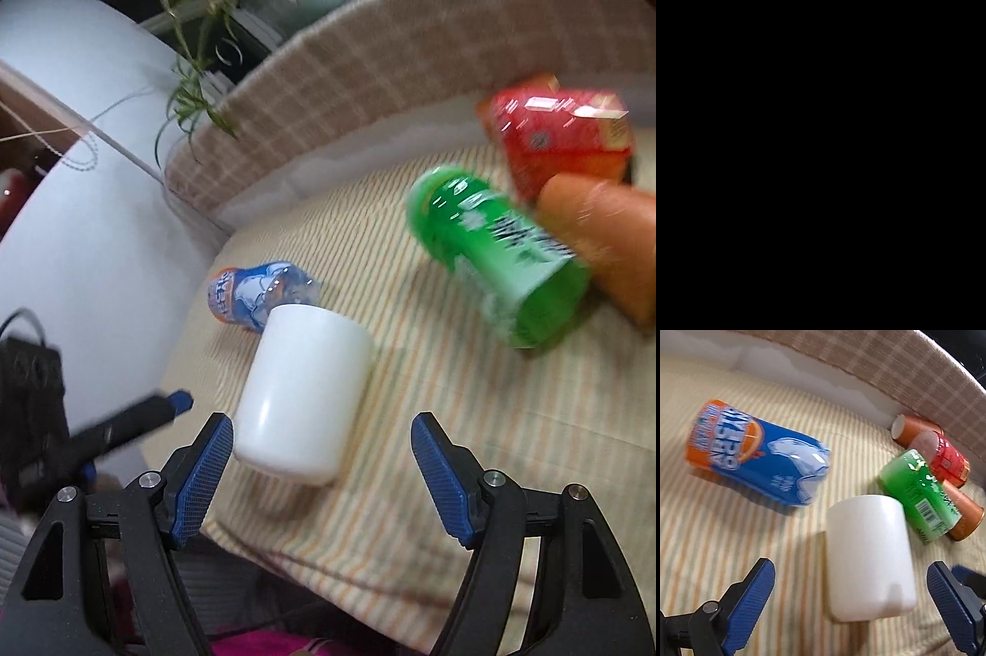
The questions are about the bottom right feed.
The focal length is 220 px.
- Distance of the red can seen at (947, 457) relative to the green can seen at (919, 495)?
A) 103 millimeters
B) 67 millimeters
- A)
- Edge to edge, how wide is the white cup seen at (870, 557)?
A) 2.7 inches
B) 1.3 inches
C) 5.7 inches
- A)
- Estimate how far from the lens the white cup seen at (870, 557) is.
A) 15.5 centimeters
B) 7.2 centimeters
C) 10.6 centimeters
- A)
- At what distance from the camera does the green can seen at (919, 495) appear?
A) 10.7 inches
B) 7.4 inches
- A)
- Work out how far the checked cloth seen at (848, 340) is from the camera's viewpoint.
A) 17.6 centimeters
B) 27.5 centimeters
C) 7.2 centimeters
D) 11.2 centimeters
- B)
